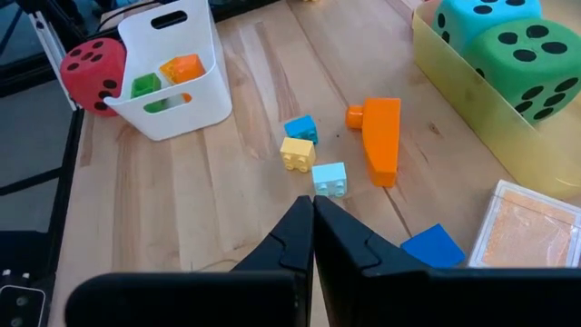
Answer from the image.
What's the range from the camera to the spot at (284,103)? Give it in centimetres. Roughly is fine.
About 39 centimetres.
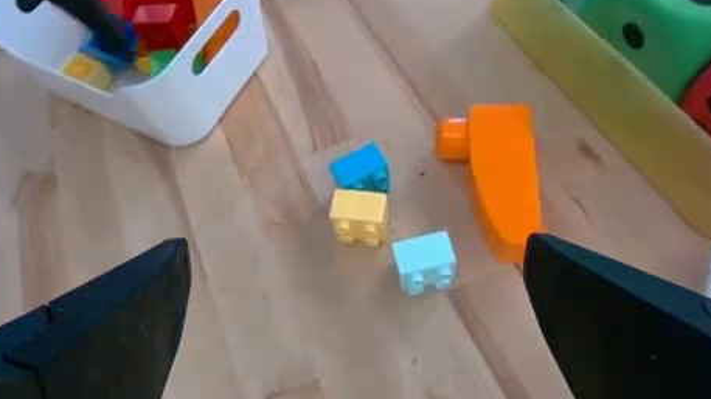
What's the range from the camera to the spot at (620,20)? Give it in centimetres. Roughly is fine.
About 30 centimetres.
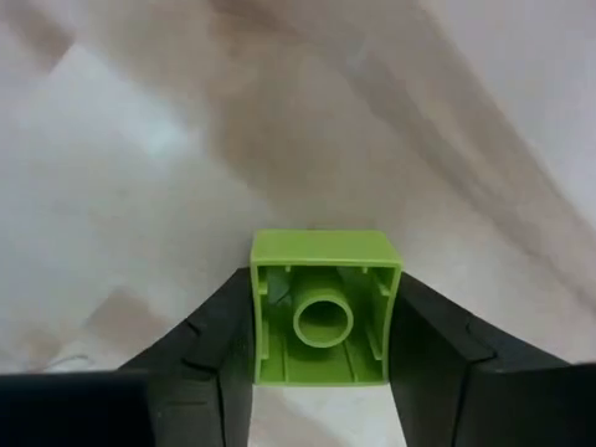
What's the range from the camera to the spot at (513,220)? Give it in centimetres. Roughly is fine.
About 12 centimetres.
